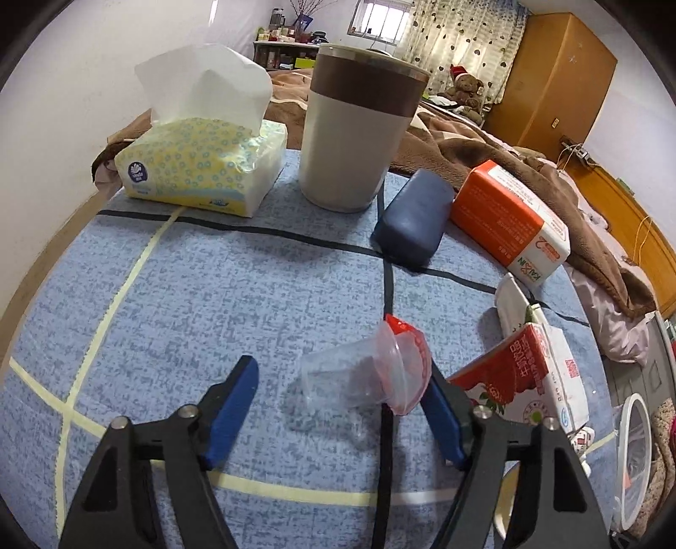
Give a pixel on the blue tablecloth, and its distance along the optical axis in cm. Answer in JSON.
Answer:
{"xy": [211, 304], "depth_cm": 13.5}

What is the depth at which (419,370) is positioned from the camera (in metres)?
0.091

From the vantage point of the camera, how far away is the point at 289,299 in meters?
0.149

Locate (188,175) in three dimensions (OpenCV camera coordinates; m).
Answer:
(-0.104, -0.083, 0.152)

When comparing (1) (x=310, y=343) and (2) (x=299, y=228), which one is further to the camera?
(2) (x=299, y=228)

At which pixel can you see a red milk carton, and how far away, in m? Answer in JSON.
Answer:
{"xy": [520, 380], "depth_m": 0.080}

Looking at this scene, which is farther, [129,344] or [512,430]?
[129,344]

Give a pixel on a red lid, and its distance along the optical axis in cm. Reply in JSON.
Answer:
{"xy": [410, 370], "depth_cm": 9.3}

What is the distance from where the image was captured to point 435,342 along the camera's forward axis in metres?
0.154

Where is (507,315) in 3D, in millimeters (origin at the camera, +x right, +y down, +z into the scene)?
(123, 17, 156)

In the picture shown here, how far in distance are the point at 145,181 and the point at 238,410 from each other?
0.616 ft

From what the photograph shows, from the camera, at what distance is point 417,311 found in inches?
6.52

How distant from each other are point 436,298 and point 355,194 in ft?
0.338

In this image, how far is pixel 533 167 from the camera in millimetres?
737

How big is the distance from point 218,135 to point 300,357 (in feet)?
0.532

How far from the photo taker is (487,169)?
0.209 meters

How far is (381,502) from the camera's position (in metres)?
0.092

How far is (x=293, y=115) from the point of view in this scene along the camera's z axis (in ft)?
1.481

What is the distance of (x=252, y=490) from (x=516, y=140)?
2230 millimetres

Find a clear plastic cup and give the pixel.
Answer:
(338, 380)

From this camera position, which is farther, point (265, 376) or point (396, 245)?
point (396, 245)
